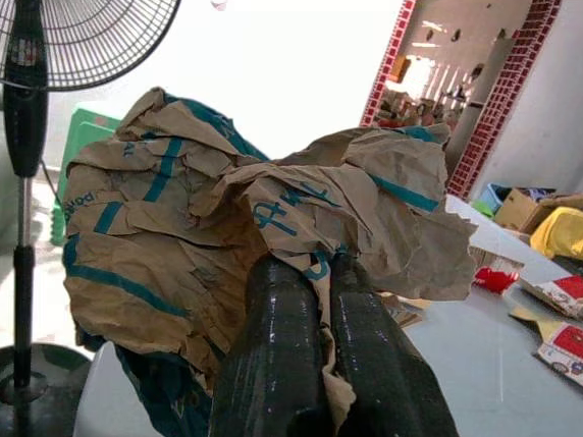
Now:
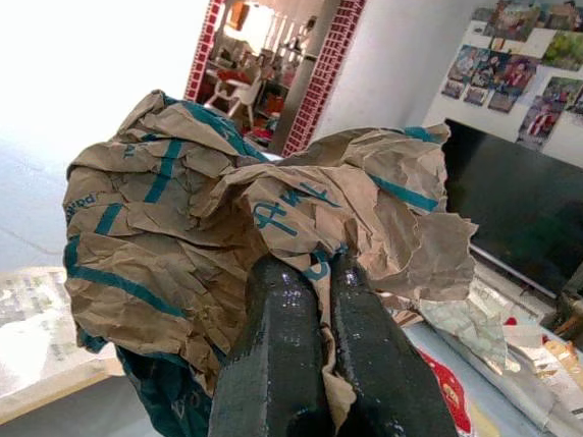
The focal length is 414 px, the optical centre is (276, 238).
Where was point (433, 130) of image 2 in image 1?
on the gripper
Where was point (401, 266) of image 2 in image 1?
moved
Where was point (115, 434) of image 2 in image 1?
hidden
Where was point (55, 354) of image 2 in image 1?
hidden
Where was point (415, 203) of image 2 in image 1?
moved
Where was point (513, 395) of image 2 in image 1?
out of view
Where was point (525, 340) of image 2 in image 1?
out of view
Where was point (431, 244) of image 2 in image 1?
moved
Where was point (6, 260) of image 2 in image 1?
hidden
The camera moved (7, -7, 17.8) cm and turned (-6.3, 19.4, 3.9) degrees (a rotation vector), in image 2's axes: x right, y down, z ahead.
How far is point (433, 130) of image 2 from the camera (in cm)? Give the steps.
Same point in image 1: it moves with the camera, so can't triangulate
Depth ≈ 12.8 cm
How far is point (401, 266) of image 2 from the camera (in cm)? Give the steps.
Same point in image 1: it moved, so can't triangulate
Depth ≈ 11.7 cm
